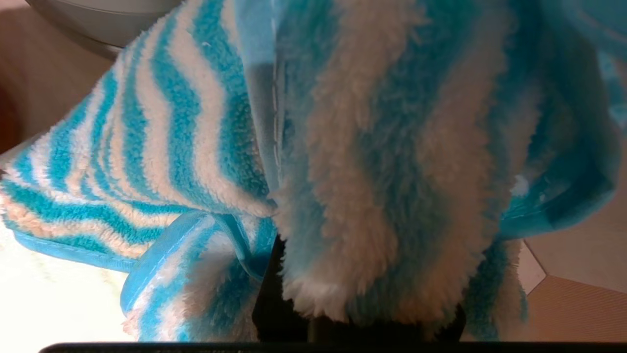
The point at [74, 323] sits 6.3 in from the camera.
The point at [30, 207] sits 5.0 in from the camera.
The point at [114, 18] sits 5.0 in from the camera.
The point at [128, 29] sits 5.4 in from the camera.
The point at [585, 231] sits 6.2 in from the camera.
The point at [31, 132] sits 6.4 in from the camera.
